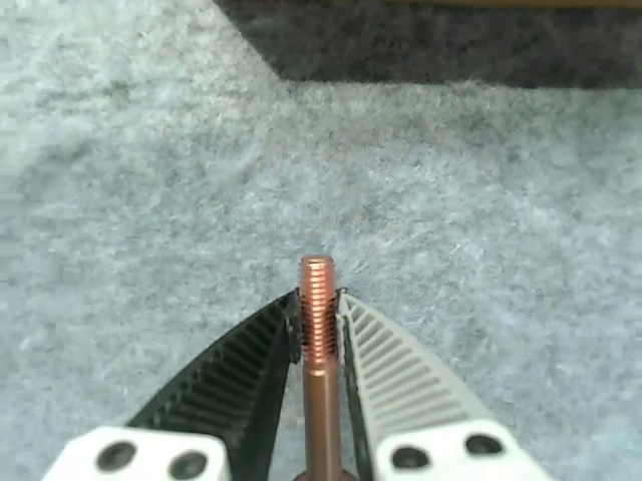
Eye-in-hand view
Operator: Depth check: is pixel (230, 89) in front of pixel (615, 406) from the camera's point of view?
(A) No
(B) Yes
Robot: B
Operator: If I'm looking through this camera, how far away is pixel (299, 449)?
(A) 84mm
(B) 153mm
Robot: B
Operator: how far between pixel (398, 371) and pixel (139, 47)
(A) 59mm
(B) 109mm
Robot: B
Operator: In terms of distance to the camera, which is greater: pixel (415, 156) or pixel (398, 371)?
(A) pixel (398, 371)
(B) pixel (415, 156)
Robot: B
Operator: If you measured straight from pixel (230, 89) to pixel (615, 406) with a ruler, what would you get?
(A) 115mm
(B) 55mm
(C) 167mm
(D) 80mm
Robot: C
